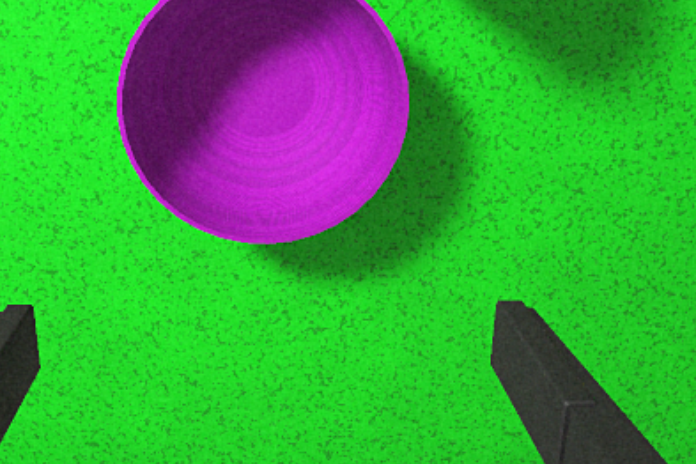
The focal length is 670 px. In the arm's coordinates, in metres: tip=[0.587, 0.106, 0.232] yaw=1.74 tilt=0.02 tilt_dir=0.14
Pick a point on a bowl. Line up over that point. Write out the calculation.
Bowl: at (262, 101)
Spot straight below the gripper: (265, 86)
Error right in the image ≈ -0.001 m
Error up in the image ≈ -0.010 m
Image right, in the arm's axes = (cos(yaw), sin(yaw)) = (cos(1.74), sin(1.74)) = (-0.168, 0.986)
Image up, in the arm's axes = (-sin(yaw), cos(yaw)) = (-0.986, -0.168)
Move = error right × image right + error up × image up = -0.001 × (-0.168, 0.986) + (-0.010) × (-0.986, -0.168) = (0.010, 0.001) m
Goal = tip + move = (0.587, 0.106) + (0.010, 0.001) = (0.597, 0.107) m
Distance to move = √(0.010² + 0.001²) = 0.010 m
Lined up before the move (within 0.02 m)? 0.010 < 0.02, so yes
